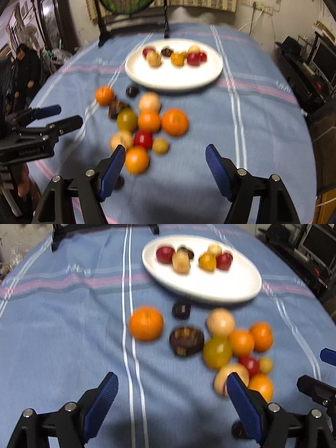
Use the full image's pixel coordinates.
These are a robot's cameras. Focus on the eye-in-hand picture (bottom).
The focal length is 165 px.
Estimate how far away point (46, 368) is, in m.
0.172
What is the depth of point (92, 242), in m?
0.391
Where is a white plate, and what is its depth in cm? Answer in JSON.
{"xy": [225, 288], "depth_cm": 31.2}
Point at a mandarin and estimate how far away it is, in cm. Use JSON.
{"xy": [146, 324], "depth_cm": 20.1}
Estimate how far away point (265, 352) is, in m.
0.228
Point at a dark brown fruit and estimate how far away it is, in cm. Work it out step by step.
Position in the image: (187, 341)
Endpoints: (169, 343), (204, 339)
Size in pixels = sqrt((204 - 169)^2 + (343 - 339)^2) = 35 px
Physical size ≈ 4.5 cm
Distance from the camera = focal length * physical size / size in pixels = 165 * 4.5 / 35 = 21.2 cm
